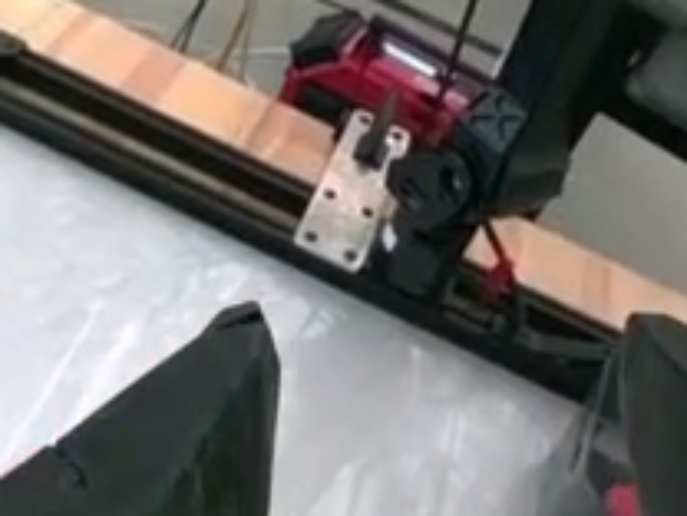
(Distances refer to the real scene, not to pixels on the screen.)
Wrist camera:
Going straight from point 391,507 to point 252,382 covers 21.5 inches.
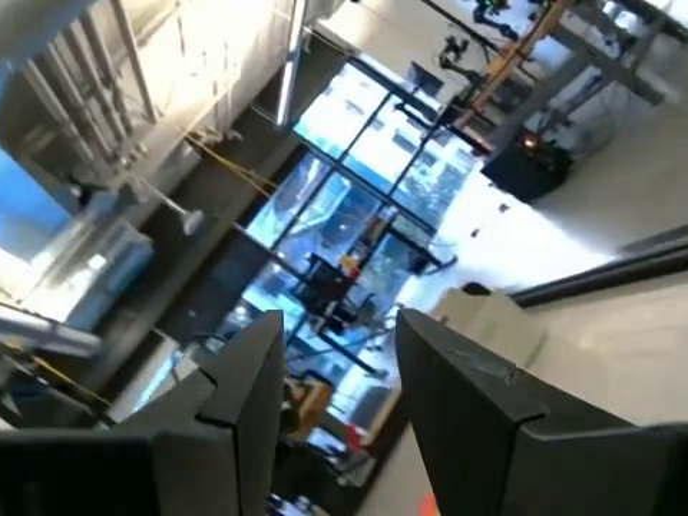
Going straight from point 316,98 to point 499,119 covers 72.2 inches.
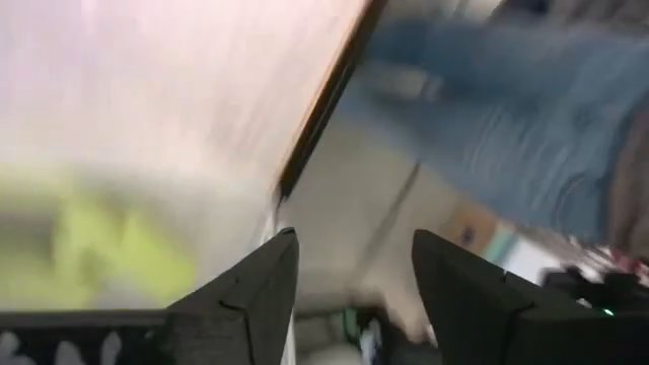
Going straight from point 34,189 to point 100,102 covers 2.1 inches.
